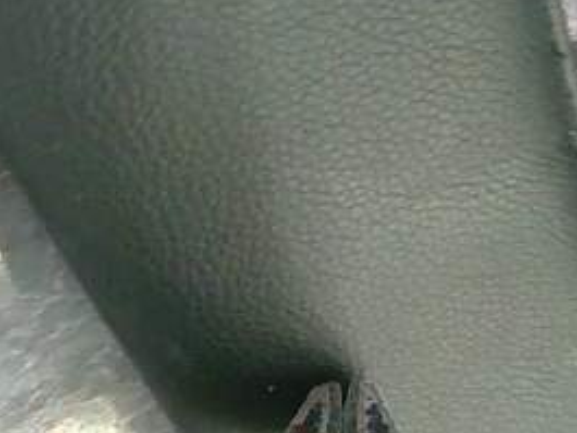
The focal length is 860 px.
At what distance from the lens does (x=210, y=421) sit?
0.480 ft

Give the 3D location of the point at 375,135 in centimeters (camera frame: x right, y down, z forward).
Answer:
(1.4, -1.3, 13.7)

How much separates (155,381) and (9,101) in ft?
0.181

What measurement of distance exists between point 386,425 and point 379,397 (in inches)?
0.77

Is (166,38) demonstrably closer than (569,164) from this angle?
Yes

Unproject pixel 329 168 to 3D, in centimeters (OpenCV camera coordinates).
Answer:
(0.7, -0.7, 13.6)

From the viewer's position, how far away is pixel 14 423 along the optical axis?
14.8cm

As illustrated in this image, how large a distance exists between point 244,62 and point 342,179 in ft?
0.080

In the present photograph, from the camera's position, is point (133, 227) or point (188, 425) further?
point (188, 425)

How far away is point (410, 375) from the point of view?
0.151m

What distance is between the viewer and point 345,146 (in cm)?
13.6

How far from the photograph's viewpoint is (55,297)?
5.89 inches

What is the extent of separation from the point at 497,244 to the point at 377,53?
4.2cm

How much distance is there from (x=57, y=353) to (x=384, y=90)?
0.237 feet

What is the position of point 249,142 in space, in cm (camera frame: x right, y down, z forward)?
(-0.6, -1.1, 13.0)

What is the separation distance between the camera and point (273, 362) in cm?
14.2

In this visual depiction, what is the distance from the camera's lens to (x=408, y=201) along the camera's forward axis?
14.2 centimetres

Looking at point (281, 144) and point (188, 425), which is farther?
point (188, 425)

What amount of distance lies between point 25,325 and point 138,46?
0.178ft

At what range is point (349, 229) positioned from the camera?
13.9 centimetres

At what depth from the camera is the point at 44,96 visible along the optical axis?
0.121 meters
